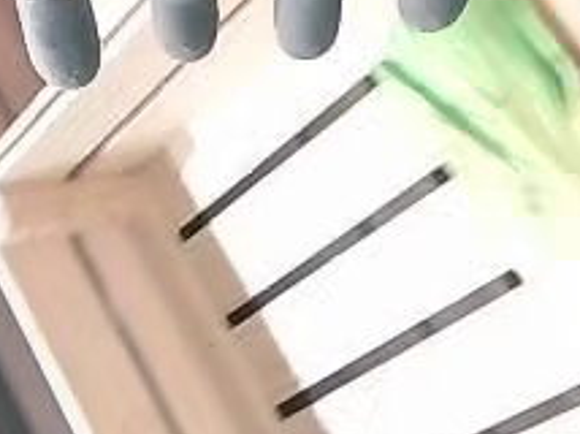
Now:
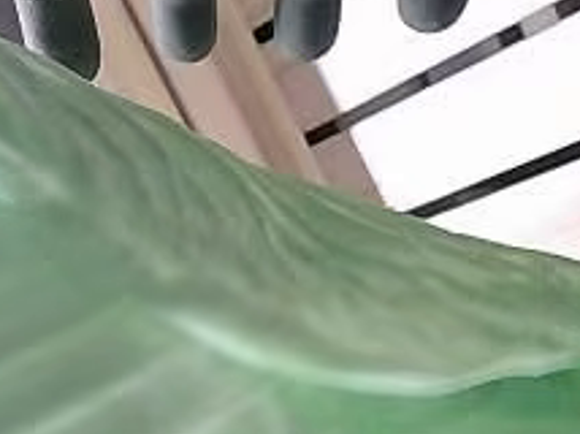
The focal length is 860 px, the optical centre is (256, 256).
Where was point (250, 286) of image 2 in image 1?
out of view
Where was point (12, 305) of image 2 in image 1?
out of view
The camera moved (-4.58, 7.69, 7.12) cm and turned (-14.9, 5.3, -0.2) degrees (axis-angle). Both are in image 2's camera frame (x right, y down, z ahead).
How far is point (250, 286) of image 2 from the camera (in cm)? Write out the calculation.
Match in image 1: out of view, so can't triangulate
Estimated depth ≈ 9.9 cm
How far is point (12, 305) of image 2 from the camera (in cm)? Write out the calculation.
Match in image 1: out of view, so can't triangulate
Estimated depth ≈ 9.2 cm
